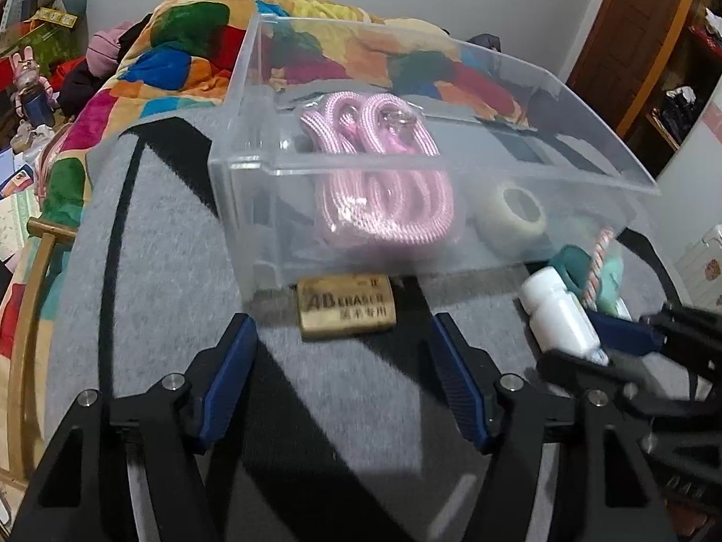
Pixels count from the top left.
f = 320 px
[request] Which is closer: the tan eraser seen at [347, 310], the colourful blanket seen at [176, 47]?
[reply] the tan eraser
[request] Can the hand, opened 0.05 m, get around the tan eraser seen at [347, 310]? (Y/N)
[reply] Y
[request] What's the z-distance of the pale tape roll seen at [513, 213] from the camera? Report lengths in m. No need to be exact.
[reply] roughly 0.12 m
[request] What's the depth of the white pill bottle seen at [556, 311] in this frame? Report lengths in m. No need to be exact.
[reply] roughly 0.12 m
